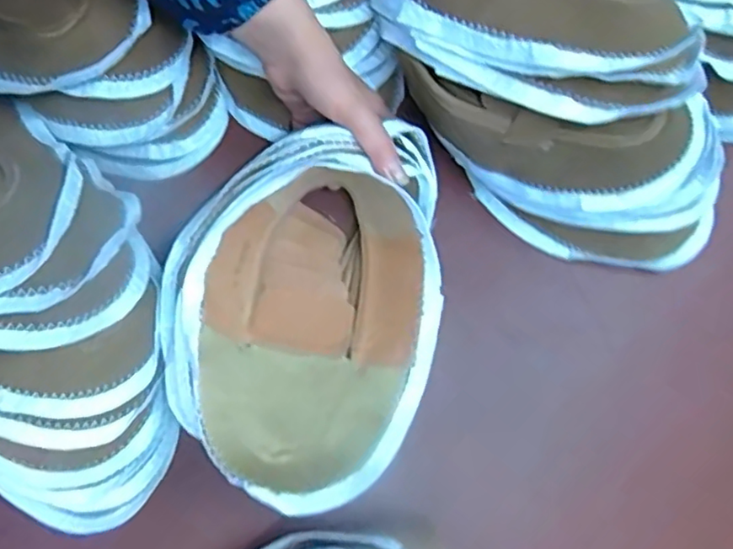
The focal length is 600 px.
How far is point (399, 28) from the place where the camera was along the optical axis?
468 mm

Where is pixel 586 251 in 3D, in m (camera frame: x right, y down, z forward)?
(0.202, -0.021, 0.548)

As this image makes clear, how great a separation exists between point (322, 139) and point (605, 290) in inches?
11.37

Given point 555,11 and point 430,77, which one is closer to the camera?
point 555,11

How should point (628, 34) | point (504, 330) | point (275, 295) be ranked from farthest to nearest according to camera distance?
point (504, 330) → point (275, 295) → point (628, 34)

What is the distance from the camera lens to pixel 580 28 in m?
0.406

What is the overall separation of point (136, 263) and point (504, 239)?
0.324m

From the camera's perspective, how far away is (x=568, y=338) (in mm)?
549

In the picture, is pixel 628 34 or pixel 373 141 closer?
pixel 628 34

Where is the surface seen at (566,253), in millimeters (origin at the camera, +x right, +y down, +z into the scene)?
(186, -19, 556)

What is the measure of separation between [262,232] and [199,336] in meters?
0.101

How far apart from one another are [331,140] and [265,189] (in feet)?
0.215

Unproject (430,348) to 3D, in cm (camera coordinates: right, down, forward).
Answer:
(5.0, 5.8, 47.4)

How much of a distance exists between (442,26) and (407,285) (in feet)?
0.652

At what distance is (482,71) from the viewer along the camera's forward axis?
44.4 cm

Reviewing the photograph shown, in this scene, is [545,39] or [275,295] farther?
[275,295]

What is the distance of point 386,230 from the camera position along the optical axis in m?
0.510

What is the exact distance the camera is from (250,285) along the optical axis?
469 millimetres

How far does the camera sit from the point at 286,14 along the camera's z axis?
0.441 meters

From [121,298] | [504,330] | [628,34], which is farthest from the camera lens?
[504,330]

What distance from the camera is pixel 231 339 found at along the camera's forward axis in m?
0.438

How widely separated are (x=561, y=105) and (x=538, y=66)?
4.0 centimetres

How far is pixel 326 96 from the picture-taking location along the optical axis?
0.458m
